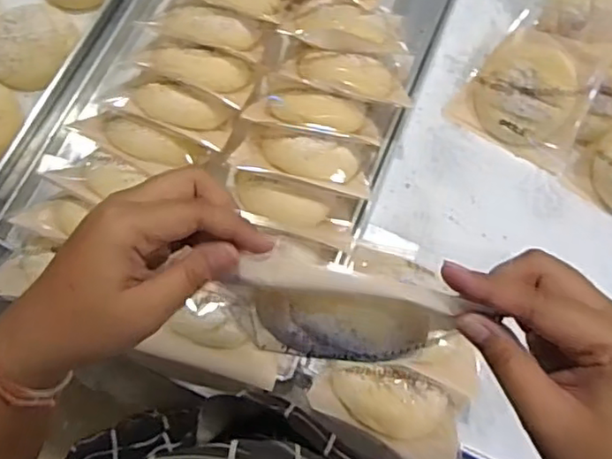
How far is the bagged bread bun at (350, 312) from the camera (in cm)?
31.5
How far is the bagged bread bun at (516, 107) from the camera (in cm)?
65.1
